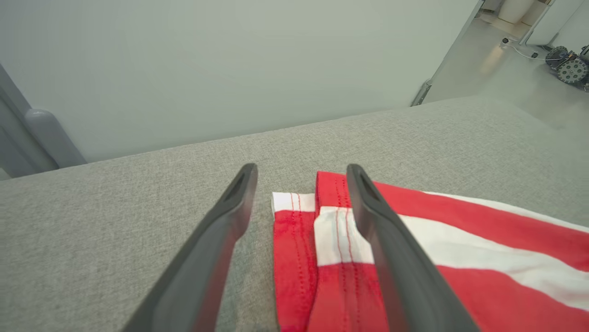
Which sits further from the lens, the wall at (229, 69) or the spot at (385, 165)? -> Farther: the wall at (229, 69)
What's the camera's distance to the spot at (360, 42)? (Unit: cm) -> Depth: 45.3cm.
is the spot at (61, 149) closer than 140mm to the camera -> no
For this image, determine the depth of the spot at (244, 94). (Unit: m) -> It's 0.426m away.
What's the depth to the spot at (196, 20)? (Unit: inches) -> Roughly 12.3in.
